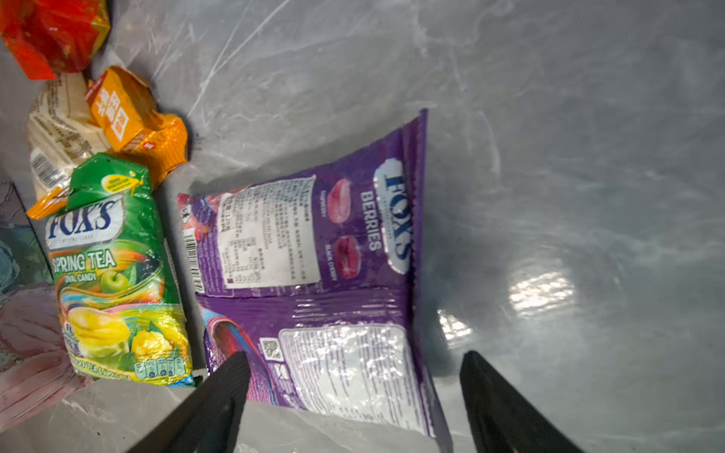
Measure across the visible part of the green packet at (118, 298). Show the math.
Actual size ≈ 15.3 cm
Opposite edges: (92, 157), (134, 380)
Size in pixels = √((134 − 92)² + (380 − 157)²) = 227 px
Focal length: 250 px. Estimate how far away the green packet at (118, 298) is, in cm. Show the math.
Distance from the camera = focal length × actual size ÷ size in pixels = 250 × 15.3 ÷ 227 = 16.9 cm
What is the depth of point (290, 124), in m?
0.144
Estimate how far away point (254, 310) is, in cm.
12.4
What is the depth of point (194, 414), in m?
0.065
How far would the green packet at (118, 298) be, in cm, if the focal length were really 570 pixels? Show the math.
Distance from the camera = focal length × actual size ÷ size in pixels = 570 × 15.3 ÷ 227 = 38.4 cm
